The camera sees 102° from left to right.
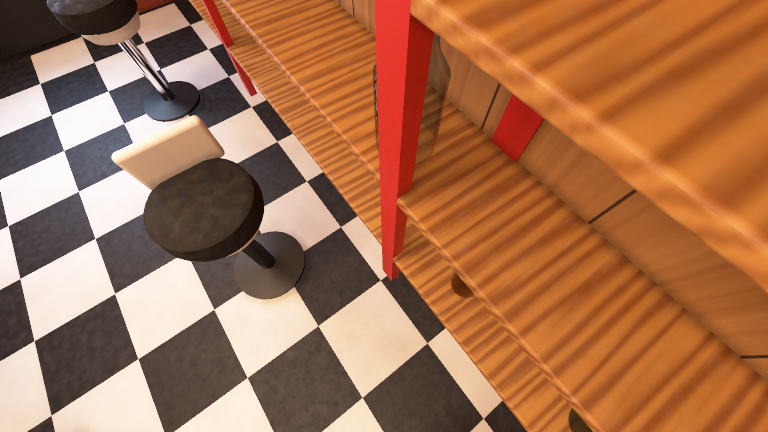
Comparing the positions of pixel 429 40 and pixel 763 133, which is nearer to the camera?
pixel 763 133

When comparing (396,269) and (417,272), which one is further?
(396,269)

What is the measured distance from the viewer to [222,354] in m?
1.742

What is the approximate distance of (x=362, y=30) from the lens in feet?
3.842

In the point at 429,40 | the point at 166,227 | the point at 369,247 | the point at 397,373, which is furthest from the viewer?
the point at 369,247

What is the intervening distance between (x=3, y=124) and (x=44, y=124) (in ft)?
1.073

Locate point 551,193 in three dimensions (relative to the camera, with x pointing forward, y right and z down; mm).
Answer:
(857, 464, -62)

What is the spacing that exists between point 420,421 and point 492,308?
1.216 metres

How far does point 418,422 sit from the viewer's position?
159.8 cm

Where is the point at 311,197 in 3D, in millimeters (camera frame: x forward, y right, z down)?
(2180, -510, -130)

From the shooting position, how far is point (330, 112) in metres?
0.991

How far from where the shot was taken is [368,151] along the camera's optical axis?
0.923 m

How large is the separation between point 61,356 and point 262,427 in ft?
4.054

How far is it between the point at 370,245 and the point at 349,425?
987 millimetres

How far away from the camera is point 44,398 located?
5.412ft

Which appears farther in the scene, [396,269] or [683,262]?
[396,269]

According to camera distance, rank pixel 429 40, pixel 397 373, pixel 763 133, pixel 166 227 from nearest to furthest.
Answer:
pixel 763 133
pixel 429 40
pixel 166 227
pixel 397 373

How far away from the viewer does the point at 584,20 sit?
0.345 meters

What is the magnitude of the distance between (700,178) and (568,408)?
3.767 feet

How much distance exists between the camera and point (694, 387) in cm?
65.1

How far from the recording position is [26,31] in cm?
276.9

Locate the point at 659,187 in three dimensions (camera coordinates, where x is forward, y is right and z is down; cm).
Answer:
(26.7, 23.8, -2.5)

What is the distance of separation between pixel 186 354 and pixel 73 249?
1.108 m
